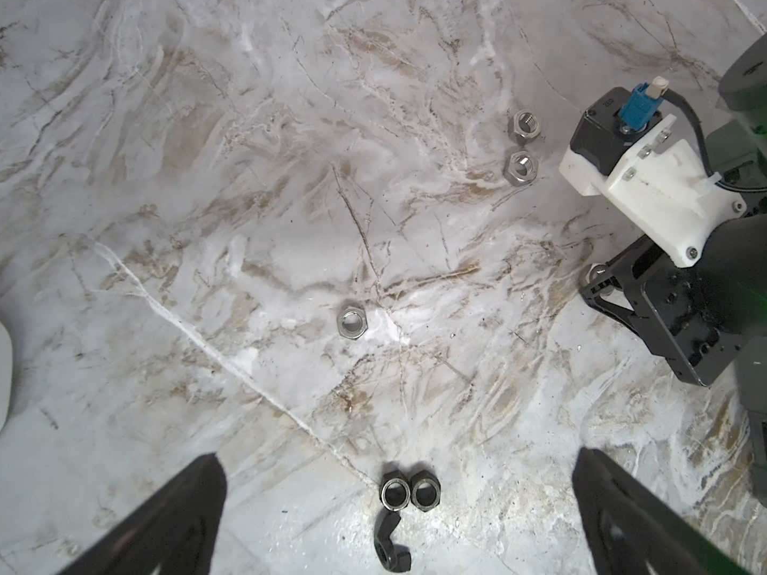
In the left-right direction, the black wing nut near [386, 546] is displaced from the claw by 0.009 meters left.
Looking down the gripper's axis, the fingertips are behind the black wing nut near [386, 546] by 0.080 meters.
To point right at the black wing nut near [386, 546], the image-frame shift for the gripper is down.
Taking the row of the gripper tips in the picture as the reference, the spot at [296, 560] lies below it.
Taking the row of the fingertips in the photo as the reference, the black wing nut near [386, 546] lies below it.
